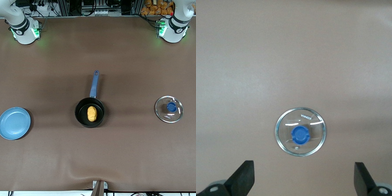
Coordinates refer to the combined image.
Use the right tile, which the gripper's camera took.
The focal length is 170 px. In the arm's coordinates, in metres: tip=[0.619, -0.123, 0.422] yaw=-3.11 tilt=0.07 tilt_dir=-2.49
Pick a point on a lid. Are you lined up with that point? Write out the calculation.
Lid: pixel (300, 132)
Going straight down, the gripper lands at: (305, 119)
Error right in the image ≈ -0.016 m
Error up in the image ≈ -0.032 m
Image right, in the arm's axes = (cos(yaw), sin(yaw)) = (cos(-3.11), sin(-3.11)) = (-1.000, -0.032)
Image up, in the arm's axes = (-sin(yaw), cos(yaw)) = (0.032, -1.000)
Move = error right * image right + error up * image up = -0.016 * (-1.000, -0.032) + (-0.032) * (0.032, -1.000) = (0.015, 0.033) m
Goal = tip + move = (0.619, -0.123) + (0.015, 0.033) = (0.634, -0.090) m
Length of the move = sqrt(0.015^2 + 0.033^2) = 0.036 m
Lined up (within 0.02 m)? 0.036 >= 0.02, so no
